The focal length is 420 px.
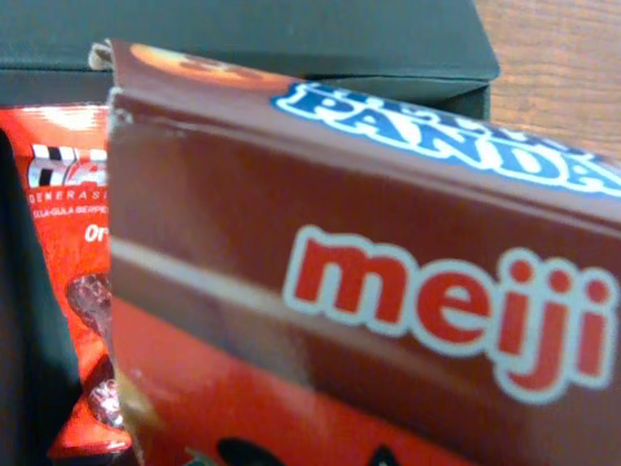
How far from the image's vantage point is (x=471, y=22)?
0.582 feet

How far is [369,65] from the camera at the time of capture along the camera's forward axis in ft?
0.507

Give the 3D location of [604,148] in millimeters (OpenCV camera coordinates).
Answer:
(207, -60, 303)

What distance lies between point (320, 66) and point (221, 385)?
11.9 cm

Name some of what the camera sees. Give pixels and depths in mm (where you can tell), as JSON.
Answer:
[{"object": "red-brown Meiji Hello Panda packet", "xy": [395, 298]}, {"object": "red packet", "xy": [51, 181], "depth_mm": 165}]

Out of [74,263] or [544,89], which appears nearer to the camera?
[74,263]

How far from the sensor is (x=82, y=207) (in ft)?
0.551

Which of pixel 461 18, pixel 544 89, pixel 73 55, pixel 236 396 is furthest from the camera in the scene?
pixel 544 89

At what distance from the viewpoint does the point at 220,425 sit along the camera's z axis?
0.061 metres

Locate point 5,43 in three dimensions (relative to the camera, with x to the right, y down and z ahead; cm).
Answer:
(-8.6, -5.4, 11.4)

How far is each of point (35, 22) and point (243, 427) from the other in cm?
12.6

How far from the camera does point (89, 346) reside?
0.605 feet

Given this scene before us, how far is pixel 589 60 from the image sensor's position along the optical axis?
0.292 meters

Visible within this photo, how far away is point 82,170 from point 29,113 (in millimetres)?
27

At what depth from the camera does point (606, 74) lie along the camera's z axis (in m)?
0.298

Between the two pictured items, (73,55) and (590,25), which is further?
(590,25)

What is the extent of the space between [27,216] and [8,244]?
1.4 centimetres

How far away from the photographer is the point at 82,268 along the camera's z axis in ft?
0.559
